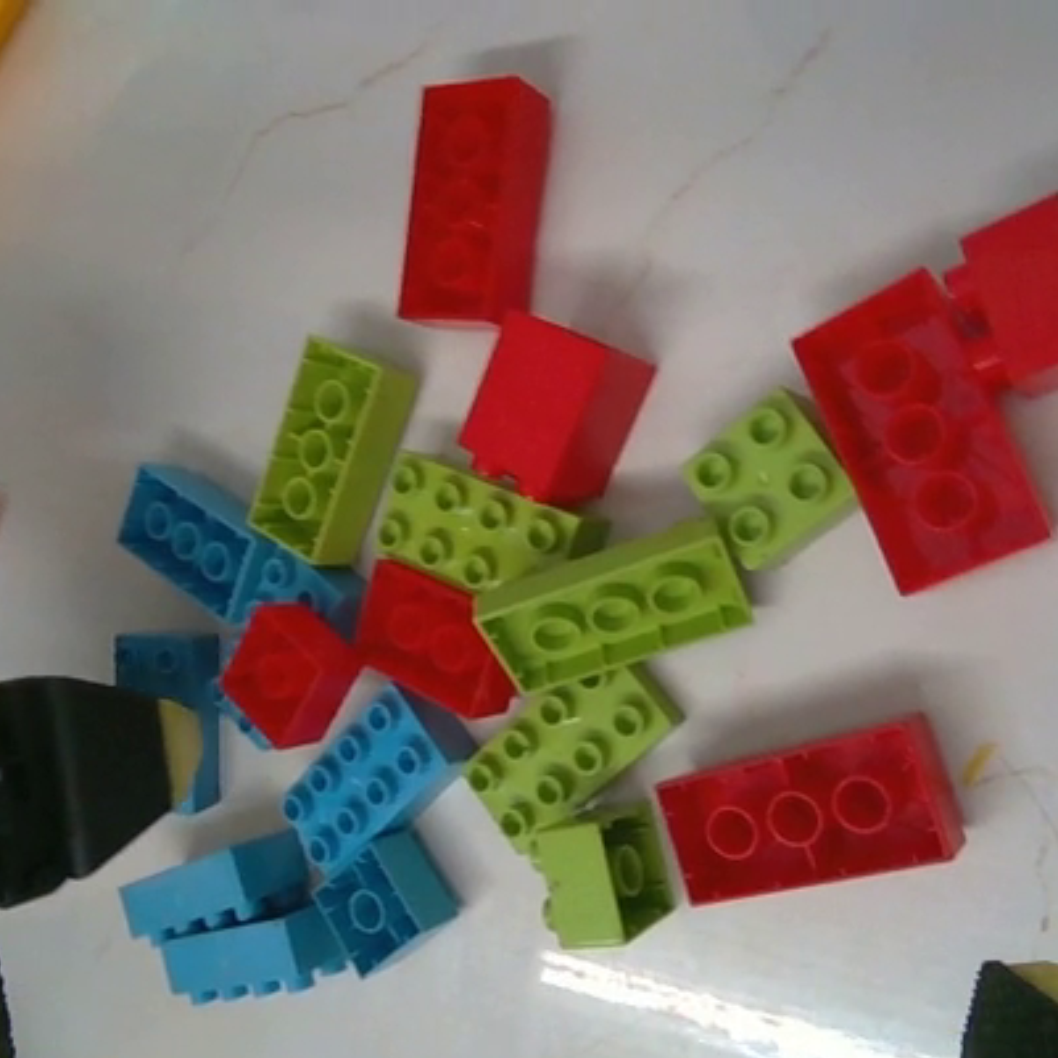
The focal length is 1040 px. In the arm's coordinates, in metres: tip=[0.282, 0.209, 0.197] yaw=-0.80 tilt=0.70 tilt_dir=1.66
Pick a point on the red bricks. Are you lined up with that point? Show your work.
Red bricks: at (927, 463)
Going straight down, the gripper lands at: (889, 753)
Offset right in the picture ≈ 0.008 m
Offset up in the picture ≈ 0.064 m
Picture right, in the arm's axes = (cos(yaw), sin(yaw)) = (cos(-0.80), sin(-0.80)) = (0.697, -0.717)
Picture up, in the arm's axes = (-sin(yaw), cos(yaw)) = (0.717, 0.697)
Move = offset right × picture right + offset up × picture up = 0.008 × (0.697, -0.717) + 0.064 × (0.717, 0.697) = (0.051, 0.039) m
Goal = tip + move = (0.282, 0.209) + (0.051, 0.039) = (0.333, 0.248) m
Length of the move = √(0.051² + 0.039²) = 0.064 m
Lined up (within 0.02 m)? 0.064 ≥ 0.02, so no
